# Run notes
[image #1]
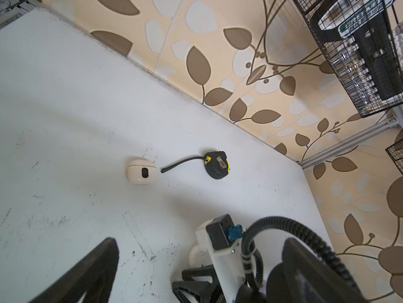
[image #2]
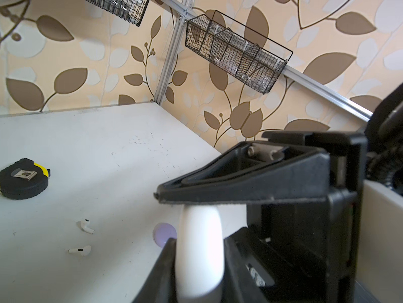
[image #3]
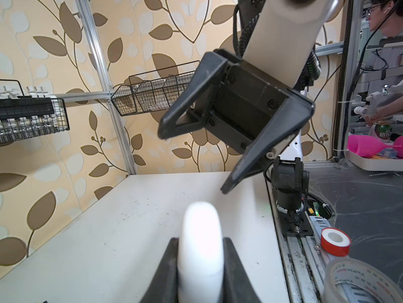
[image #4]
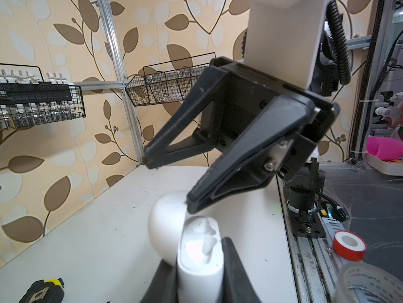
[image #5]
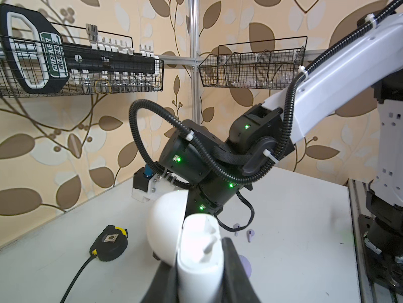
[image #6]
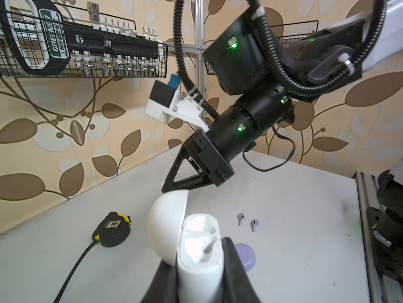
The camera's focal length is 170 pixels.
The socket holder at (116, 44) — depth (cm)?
40cm.
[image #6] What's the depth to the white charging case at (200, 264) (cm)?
The white charging case at (200, 264) sits about 7cm away.
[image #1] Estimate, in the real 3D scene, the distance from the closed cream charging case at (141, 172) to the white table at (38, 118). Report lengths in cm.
About 18cm.
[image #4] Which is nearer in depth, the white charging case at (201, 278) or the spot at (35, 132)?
the white charging case at (201, 278)
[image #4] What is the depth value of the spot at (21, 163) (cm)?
About 51cm.
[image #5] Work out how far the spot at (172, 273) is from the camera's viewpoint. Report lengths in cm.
It's about 7cm away.
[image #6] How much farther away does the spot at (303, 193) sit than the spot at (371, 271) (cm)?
It's 20cm farther away.
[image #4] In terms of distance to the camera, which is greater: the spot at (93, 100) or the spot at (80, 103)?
The spot at (93, 100) is deeper.
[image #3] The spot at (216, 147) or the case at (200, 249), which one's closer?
Looks like the case at (200, 249).
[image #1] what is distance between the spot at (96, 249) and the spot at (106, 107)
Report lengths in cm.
Looks like 34cm.
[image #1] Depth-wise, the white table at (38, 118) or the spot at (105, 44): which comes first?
The white table at (38, 118), by the look of it.
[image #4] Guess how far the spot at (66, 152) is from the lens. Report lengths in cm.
The camera is 62cm from the spot at (66, 152).
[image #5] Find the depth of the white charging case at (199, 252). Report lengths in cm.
It's roughly 7cm from the lens.
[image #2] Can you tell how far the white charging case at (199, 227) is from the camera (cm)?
It's about 8cm away.
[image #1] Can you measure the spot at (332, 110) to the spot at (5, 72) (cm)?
92cm or so.
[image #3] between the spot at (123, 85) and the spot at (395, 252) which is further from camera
It would be the spot at (123, 85).
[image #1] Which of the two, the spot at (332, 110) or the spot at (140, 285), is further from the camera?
That's the spot at (332, 110).
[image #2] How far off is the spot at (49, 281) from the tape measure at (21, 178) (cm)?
Approximately 18cm.
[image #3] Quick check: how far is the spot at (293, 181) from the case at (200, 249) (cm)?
That's roughly 42cm.
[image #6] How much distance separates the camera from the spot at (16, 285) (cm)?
31cm from the camera.
